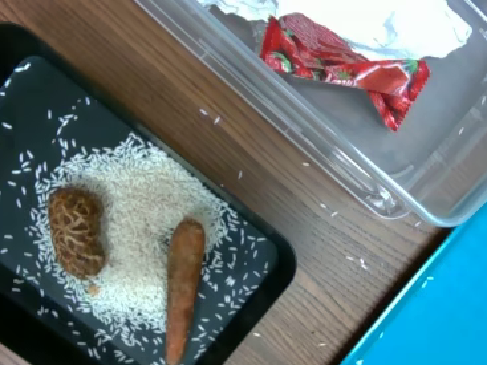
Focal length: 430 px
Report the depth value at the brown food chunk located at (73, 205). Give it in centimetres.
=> 30.8
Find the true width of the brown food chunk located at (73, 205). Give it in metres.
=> 0.033
